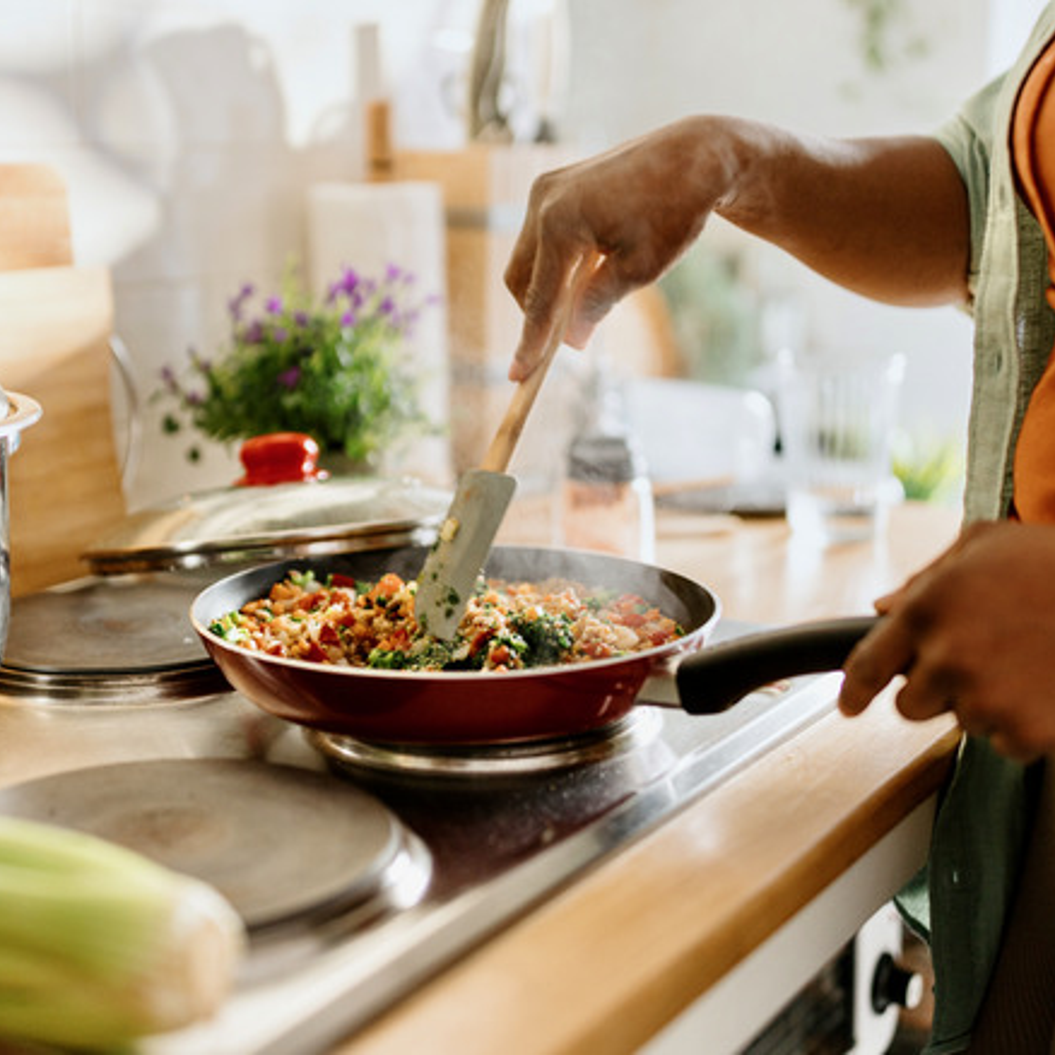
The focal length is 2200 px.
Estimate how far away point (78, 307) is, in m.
1.510
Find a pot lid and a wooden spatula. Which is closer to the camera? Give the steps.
Pot lid: pixel (273, 526), depth: about 135.4 cm
Wooden spatula: pixel (487, 490), depth: about 115.3 cm
Comparison: 115.3 < 135.4
Answer: wooden spatula
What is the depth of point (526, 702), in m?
1.064
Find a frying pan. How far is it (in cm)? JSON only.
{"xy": [514, 687], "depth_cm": 105.6}
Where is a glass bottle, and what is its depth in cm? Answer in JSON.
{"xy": [605, 480], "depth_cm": 156.1}
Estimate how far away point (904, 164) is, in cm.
133.1
